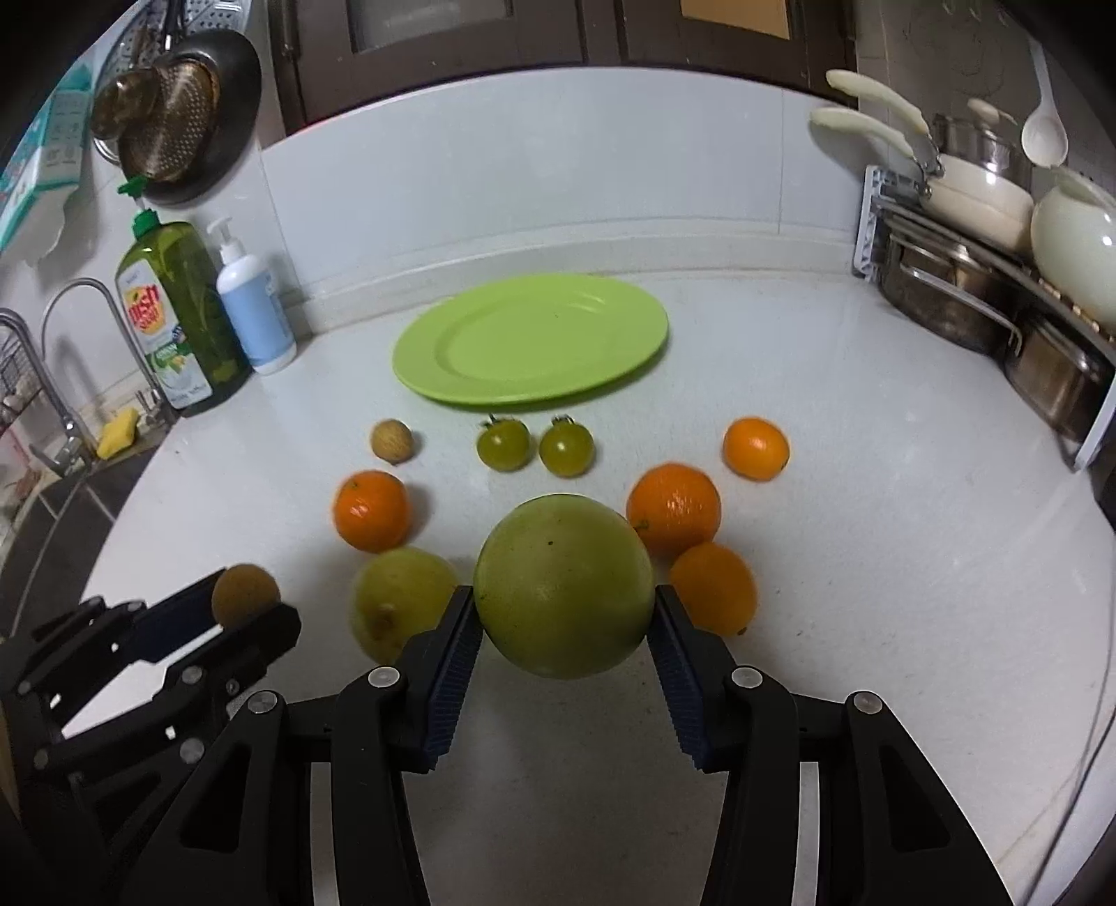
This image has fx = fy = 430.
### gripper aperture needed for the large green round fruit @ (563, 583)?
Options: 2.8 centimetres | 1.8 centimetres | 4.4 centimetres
4.4 centimetres

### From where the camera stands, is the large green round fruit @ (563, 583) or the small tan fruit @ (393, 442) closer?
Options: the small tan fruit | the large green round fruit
the large green round fruit

